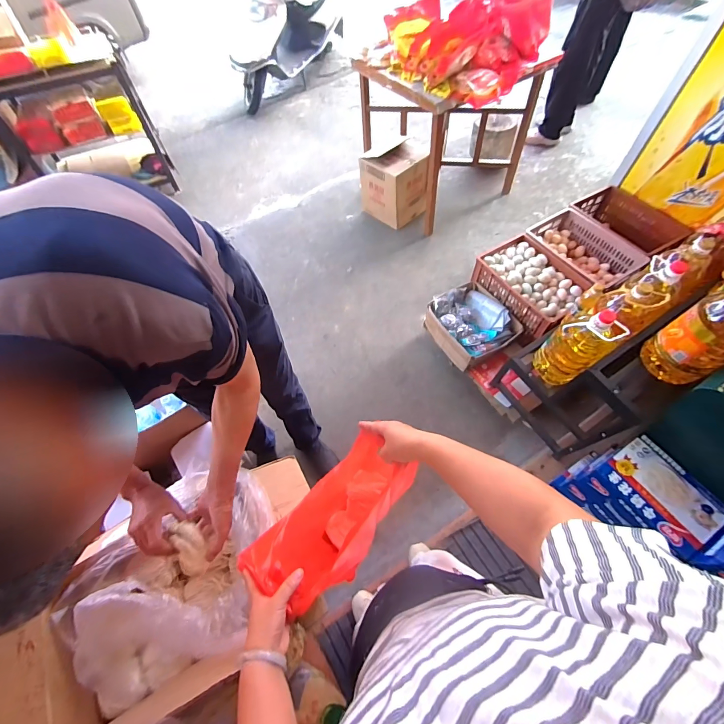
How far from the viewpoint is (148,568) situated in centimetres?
86.8

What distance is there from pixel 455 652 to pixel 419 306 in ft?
5.559

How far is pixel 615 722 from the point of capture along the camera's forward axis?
0.574 ft

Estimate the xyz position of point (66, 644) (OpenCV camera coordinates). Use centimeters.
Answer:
(-64.7, 61.9, 76.2)

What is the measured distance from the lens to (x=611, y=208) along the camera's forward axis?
6.105 ft

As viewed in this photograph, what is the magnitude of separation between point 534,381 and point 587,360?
24.4cm

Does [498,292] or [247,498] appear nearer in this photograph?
[247,498]

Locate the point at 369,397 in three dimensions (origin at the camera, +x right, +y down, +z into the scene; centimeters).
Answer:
(3.7, 16.9, 166.3)

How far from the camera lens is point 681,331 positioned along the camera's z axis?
0.893 m

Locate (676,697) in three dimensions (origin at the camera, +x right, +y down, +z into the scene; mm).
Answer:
(151, 161, 167)

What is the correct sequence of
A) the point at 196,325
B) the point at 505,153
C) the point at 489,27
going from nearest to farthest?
the point at 196,325
the point at 489,27
the point at 505,153

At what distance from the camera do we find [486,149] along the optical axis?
7.572ft

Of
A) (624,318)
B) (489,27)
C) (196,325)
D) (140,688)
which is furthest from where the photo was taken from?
(489,27)

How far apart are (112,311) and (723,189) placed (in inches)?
86.16

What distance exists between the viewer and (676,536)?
0.926 metres

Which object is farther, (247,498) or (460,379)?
(460,379)

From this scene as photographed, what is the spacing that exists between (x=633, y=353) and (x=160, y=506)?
1306 millimetres

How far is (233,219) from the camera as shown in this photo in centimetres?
237.1

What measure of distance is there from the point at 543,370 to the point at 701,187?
1.189m

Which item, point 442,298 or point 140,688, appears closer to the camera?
point 140,688

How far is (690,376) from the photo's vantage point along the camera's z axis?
0.970 meters

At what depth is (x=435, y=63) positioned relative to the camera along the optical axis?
149.9 cm

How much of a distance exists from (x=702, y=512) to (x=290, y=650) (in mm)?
1195
